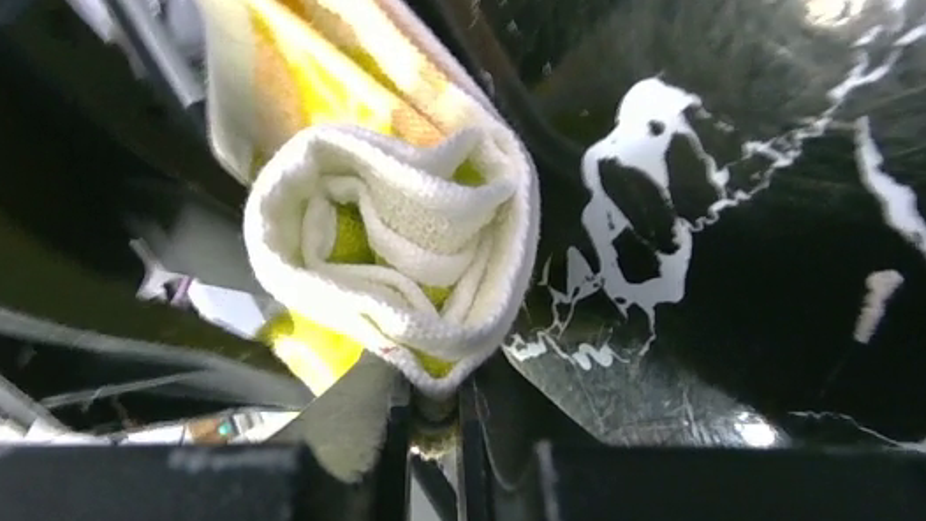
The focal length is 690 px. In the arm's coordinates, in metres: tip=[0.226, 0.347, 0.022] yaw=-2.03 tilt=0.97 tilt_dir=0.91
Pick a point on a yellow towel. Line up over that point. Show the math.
Yellow towel: at (388, 224)
Going straight down, the gripper lands at: (494, 288)
Error right in the image: about 0.009 m, after correcting for the viewing angle (in raw pixels, the point is left of the landing spot)
Error up in the image: about 0.040 m
Image right, in the arm's axes = (cos(yaw), sin(yaw)) = (cos(-2.03), sin(-2.03)) = (-0.443, -0.896)
Image up, in the arm's axes = (-sin(yaw), cos(yaw)) = (0.896, -0.443)
Move = error right * image right + error up * image up = 0.009 * (-0.443, -0.896) + 0.040 * (0.896, -0.443) = (0.032, -0.026) m
Target = tip + move = (0.226, 0.347) + (0.032, -0.026) = (0.258, 0.321) m
Length of the move = sqrt(0.032^2 + (-0.026)^2) = 0.041 m
Lined up already (within 0.02 m)? 0.041 >= 0.02, so no
